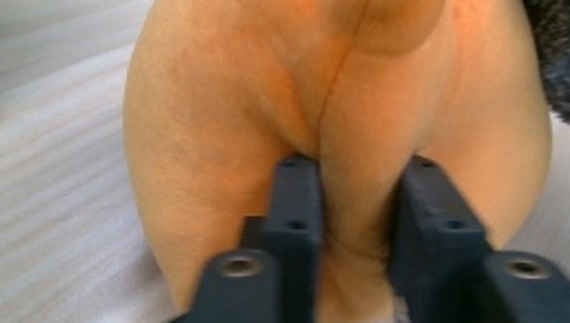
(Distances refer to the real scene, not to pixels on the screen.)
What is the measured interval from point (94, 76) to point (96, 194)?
6.5 centimetres

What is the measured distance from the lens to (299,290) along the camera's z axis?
77mm

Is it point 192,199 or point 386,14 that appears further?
point 192,199

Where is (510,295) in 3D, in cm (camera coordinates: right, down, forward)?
(3.0, 1.8, 6.2)

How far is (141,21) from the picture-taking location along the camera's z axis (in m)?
0.25

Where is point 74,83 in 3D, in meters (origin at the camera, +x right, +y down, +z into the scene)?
(-0.089, -0.033, 0.211)

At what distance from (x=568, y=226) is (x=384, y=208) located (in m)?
0.18

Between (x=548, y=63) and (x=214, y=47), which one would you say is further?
(x=548, y=63)

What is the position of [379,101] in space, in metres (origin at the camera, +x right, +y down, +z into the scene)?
(0.017, -0.011, 0.086)

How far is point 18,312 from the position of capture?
14.4cm

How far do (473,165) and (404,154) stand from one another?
0.082 ft

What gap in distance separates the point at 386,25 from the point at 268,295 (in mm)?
46

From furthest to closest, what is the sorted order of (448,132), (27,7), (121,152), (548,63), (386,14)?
(27,7) > (121,152) > (548,63) > (448,132) > (386,14)

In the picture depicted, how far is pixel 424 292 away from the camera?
7.6 centimetres

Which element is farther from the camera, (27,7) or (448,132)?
(27,7)

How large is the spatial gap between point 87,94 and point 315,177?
15.0 cm

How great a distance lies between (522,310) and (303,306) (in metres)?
0.03

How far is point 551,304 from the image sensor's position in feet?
0.20

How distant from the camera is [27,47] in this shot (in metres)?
0.22

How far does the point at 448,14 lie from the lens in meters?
0.09

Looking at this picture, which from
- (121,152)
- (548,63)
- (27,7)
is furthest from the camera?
(27,7)

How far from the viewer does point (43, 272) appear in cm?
15.4

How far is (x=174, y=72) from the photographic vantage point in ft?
0.33
